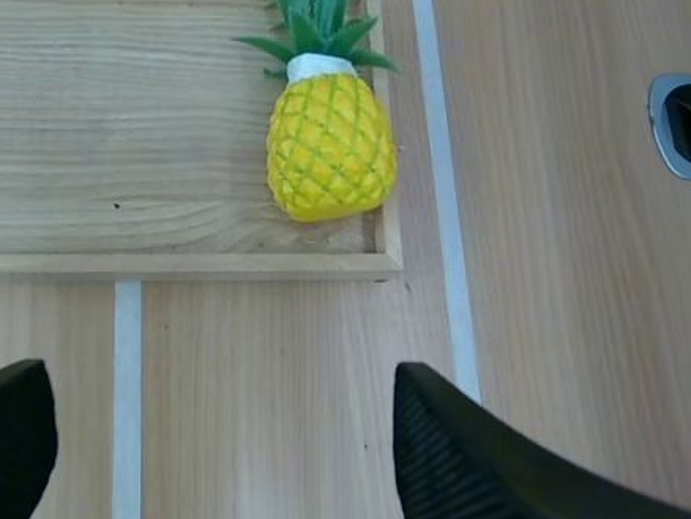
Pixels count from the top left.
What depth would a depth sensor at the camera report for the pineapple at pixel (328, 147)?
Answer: 25.1 cm
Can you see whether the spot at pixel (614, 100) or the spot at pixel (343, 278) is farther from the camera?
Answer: the spot at pixel (614, 100)
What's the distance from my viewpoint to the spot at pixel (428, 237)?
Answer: 32.7 cm
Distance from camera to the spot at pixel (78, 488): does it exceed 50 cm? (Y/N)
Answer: N
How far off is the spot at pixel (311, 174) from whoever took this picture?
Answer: 25.3 cm
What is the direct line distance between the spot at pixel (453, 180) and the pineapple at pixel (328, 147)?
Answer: 10.8 cm
